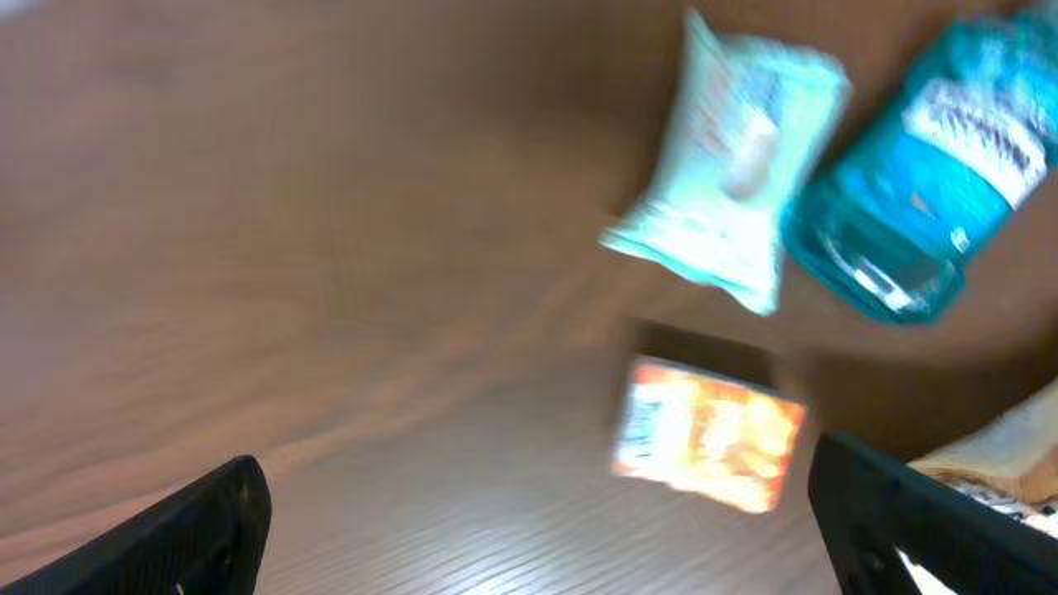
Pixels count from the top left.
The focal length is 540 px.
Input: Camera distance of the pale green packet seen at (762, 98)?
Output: 254 mm.
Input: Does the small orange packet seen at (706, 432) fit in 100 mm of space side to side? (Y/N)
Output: Y.
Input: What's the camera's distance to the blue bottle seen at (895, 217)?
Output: 242 mm.
